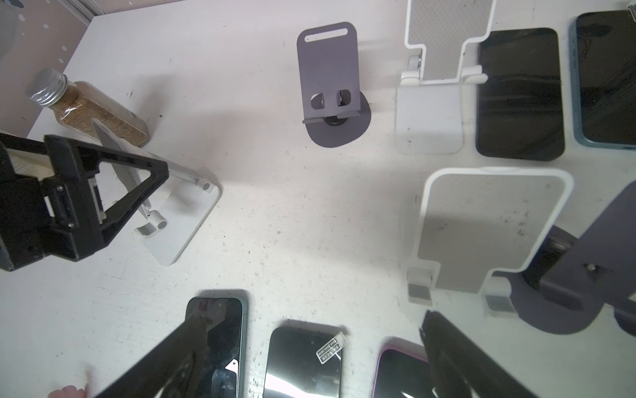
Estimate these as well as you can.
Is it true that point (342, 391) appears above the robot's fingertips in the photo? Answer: no
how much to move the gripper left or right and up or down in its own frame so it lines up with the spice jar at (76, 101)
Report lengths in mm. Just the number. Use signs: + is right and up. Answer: [-292, 61]
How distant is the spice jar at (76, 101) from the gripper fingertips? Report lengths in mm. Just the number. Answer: 380
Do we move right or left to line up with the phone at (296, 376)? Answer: left
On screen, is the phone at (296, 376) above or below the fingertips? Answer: below
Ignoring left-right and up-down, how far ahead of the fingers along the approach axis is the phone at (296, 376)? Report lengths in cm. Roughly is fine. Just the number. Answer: 5
